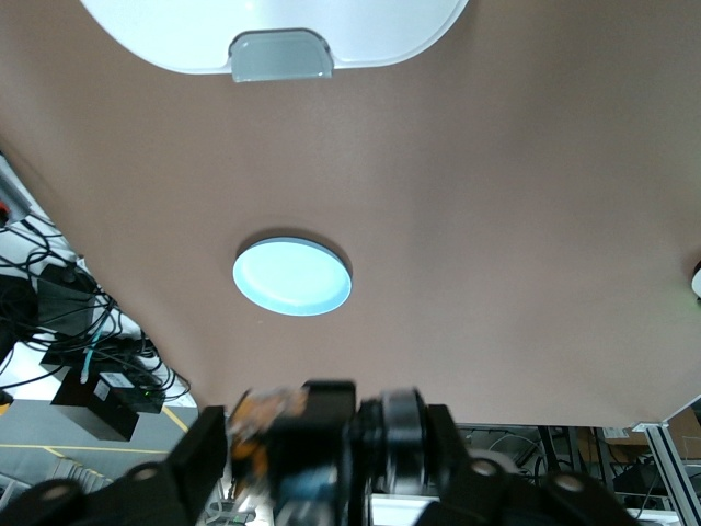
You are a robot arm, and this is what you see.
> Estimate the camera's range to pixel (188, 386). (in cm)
~105.1 cm
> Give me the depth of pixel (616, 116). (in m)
~0.452 m
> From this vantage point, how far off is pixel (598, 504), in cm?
~9.3 cm
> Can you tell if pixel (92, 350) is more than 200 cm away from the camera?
no
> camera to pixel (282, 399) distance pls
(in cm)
~15.2 cm
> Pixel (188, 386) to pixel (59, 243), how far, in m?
~0.505 m
